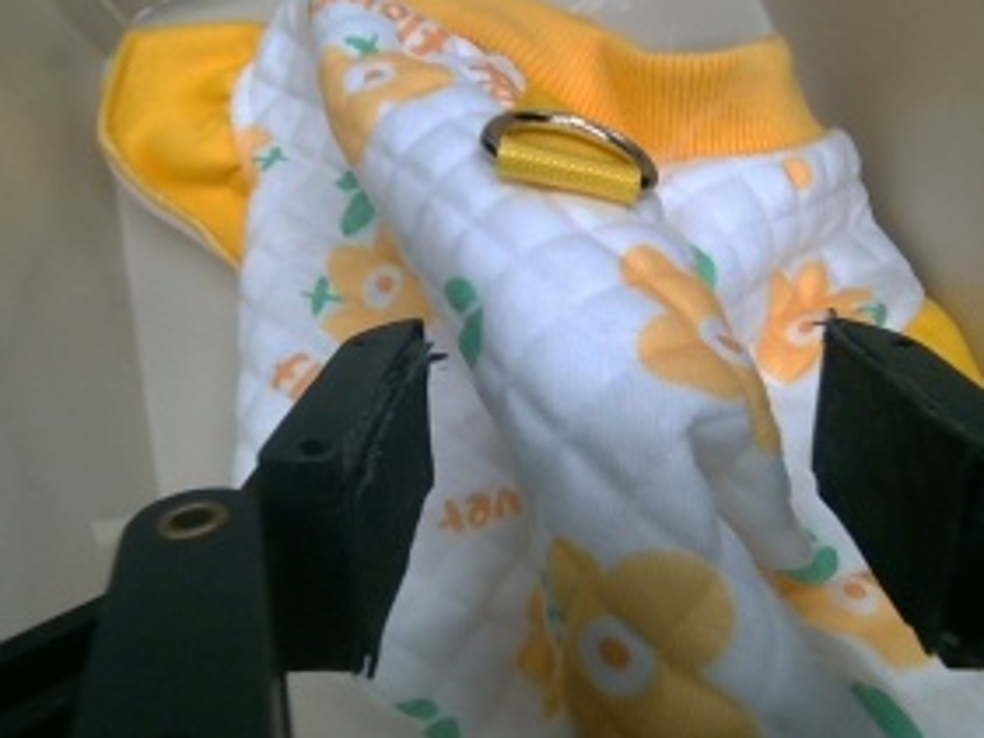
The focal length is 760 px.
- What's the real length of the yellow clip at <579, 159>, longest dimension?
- 2.5 centimeters.
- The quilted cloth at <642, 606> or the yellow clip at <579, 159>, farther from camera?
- The yellow clip.
